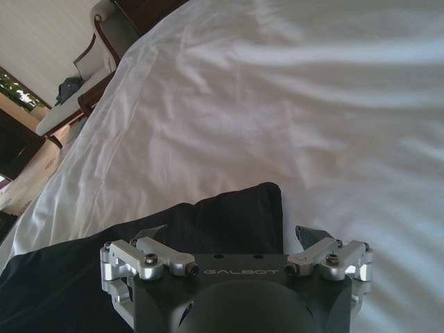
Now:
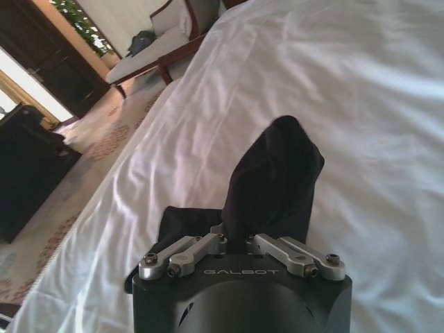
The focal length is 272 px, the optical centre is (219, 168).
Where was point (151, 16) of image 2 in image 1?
[75, 63]
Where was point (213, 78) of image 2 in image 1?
[120, 100]
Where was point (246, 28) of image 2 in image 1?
[151, 49]
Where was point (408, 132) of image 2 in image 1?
[283, 98]
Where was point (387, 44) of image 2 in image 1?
[260, 28]
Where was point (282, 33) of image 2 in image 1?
[180, 45]
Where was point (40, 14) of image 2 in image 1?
out of view
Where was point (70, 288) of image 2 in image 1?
out of view
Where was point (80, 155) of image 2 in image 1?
[16, 217]
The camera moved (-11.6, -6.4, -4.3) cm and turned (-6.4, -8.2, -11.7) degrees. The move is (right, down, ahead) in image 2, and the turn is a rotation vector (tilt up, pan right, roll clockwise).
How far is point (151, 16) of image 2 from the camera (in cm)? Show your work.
Same point in image 1: (75, 63)
Lens distortion: small
Without the rotation = (75, 63) rotated by (6.4, 8.2, 11.7) degrees = (142, 10)
Disparity in x = 142 − 151 = -9 px, too small to triangulate
Depth by eye ≈ 355.6 cm
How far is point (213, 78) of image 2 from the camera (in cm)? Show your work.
Same point in image 1: (120, 100)
Lens distortion: small
Without the rotation = (120, 100) rotated by (6.4, 8.2, 11.7) degrees = (178, 55)
Disparity in x = 178 − 213 = -35 px
Pixels from centre = 178 − 219 = -41 px
Depth = (focal length × move right − pixels from centre × move ahead) / disparity = (272 × (-11.6) − (-41) × (-4.3)) / (-35) = (-3155.2 − 176.3) / (-35) = -3331.5 / (-35) = 95.2 cm
